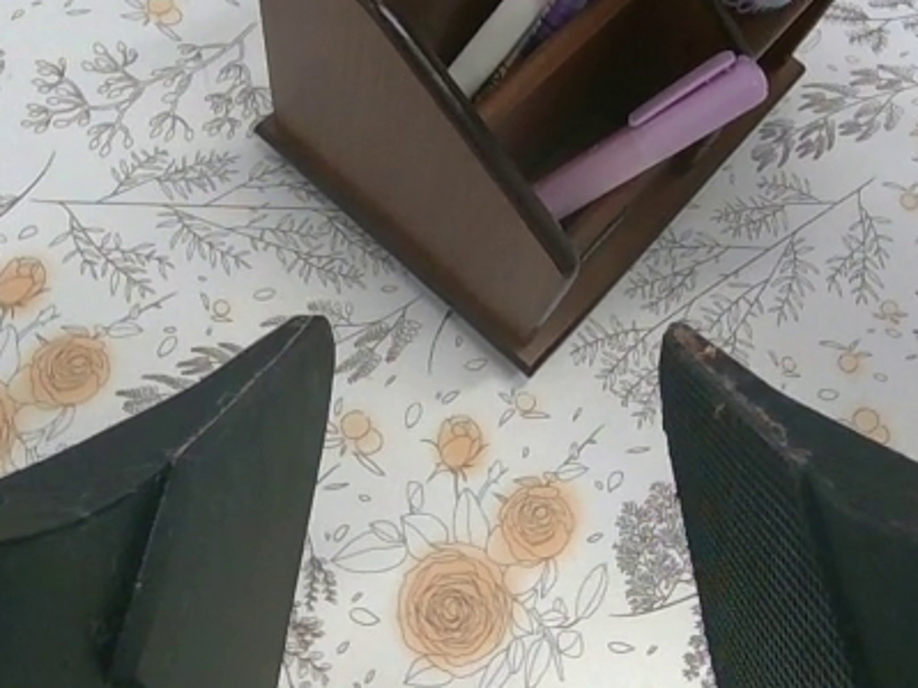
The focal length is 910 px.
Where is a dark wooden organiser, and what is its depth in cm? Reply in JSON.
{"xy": [431, 166], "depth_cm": 28.0}
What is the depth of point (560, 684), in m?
0.304
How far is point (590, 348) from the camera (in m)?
0.356
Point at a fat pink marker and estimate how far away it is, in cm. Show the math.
Location: (728, 86)
Opposite edges: (635, 110), (665, 159)
Span in the image = √((665 - 635)² + (159 - 110)²) = 57 px
Real span ≈ 1.9 cm
Distance from the camera = focal length × real span / span in the image = 910 × 1.9 / 57 = 30.3 cm
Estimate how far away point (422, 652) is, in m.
0.302
